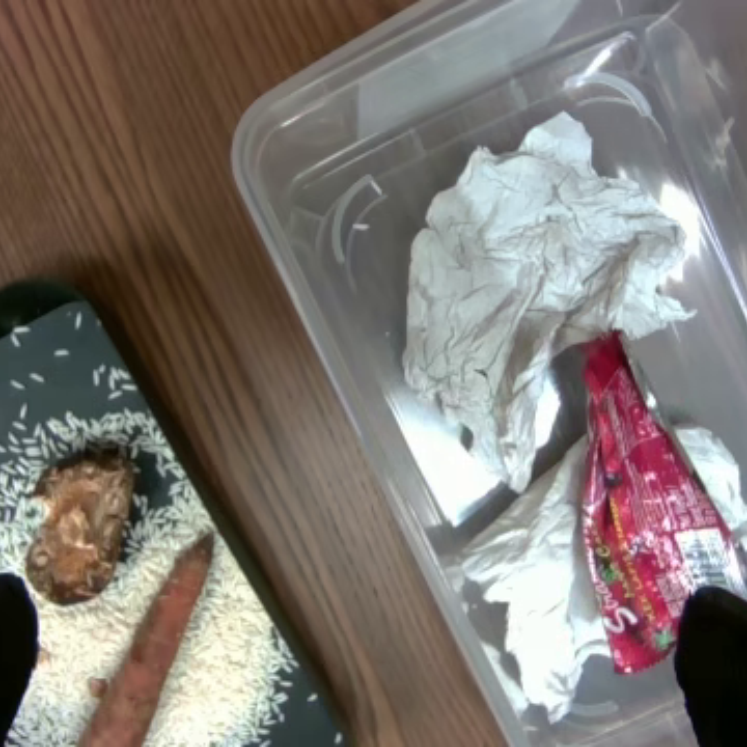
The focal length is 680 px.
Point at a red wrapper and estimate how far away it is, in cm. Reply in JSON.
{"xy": [658, 540], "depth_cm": 27.2}
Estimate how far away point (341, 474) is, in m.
0.31
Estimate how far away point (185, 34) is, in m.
0.28
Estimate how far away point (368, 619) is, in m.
0.32
